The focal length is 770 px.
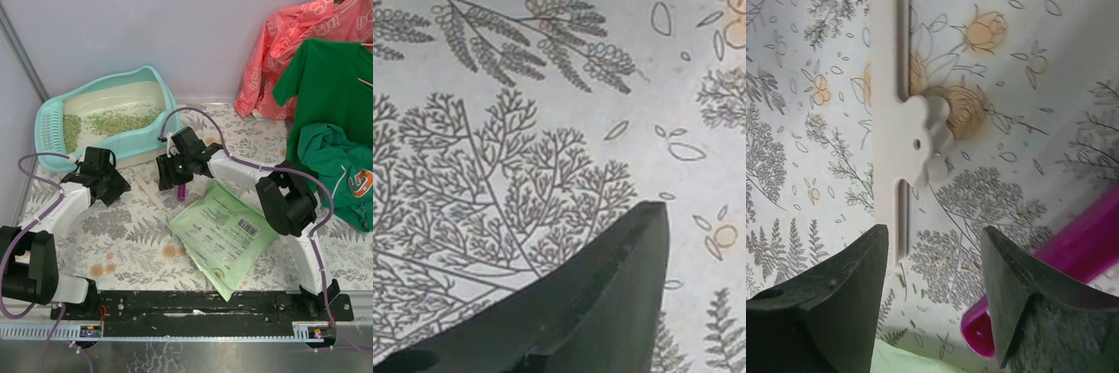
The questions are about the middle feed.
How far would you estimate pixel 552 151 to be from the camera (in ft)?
0.671

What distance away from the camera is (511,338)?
8.7 centimetres

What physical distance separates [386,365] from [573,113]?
0.411 feet

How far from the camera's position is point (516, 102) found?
0.197 meters

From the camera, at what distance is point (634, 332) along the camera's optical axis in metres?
0.116

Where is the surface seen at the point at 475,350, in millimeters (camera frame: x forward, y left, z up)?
(84, 8, -16)

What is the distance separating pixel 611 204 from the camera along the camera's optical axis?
0.215m

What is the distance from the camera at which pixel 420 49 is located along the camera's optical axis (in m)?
0.188

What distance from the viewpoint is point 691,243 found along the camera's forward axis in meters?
0.225

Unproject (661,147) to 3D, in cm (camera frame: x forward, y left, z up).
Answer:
(20.9, -2.8, 1.0)

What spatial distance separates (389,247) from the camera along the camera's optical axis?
21.0cm

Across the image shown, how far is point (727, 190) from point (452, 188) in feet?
0.242

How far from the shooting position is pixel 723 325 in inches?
9.51

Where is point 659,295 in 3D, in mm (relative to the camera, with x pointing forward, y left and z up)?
(138, -18, -19)
